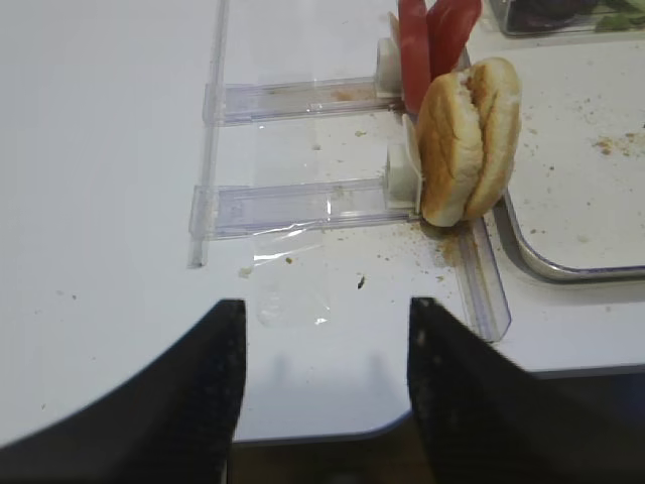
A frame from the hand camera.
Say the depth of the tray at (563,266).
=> 0.294 m
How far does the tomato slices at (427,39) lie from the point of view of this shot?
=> 0.316 m
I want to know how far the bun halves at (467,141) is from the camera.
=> 0.250 m
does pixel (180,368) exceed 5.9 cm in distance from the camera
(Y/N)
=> Y
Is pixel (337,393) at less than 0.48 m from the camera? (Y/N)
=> Y
